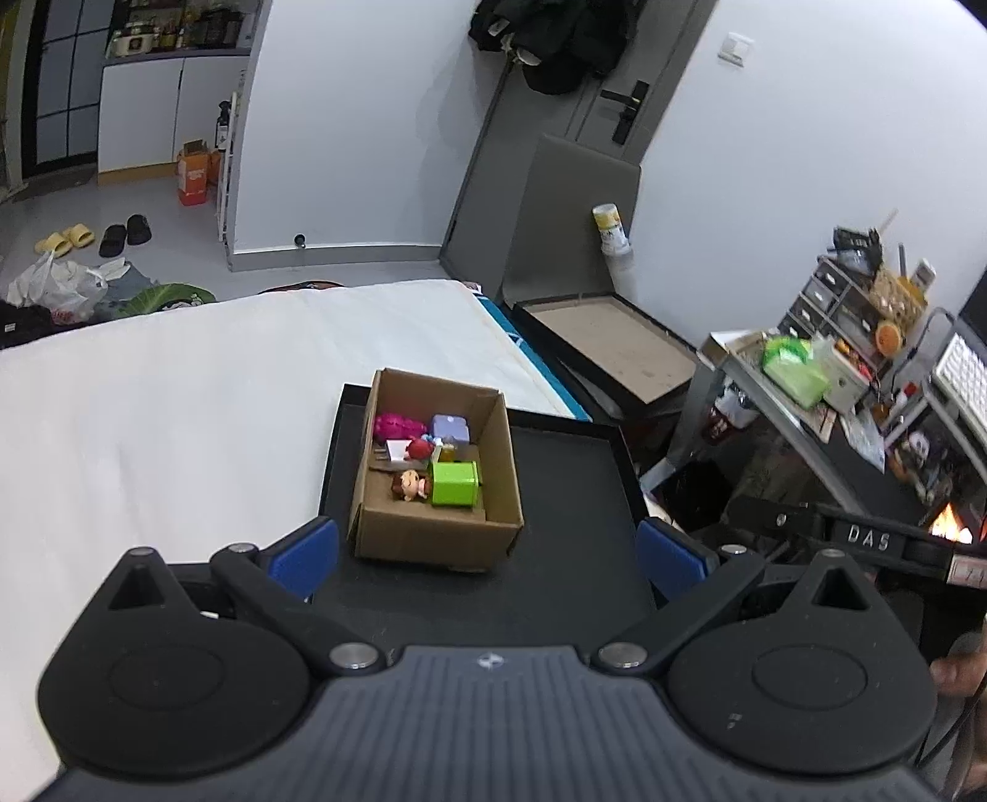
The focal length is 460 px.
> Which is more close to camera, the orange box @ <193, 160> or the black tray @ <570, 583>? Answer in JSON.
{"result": "black tray"}
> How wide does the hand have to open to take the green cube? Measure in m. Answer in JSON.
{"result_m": 0.048}
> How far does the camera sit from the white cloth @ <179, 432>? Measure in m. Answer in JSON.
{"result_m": 0.458}
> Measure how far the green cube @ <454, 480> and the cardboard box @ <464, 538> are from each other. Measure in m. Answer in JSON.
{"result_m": 0.089}
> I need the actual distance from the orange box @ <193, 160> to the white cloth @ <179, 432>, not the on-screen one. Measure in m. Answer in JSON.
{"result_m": 1.835}
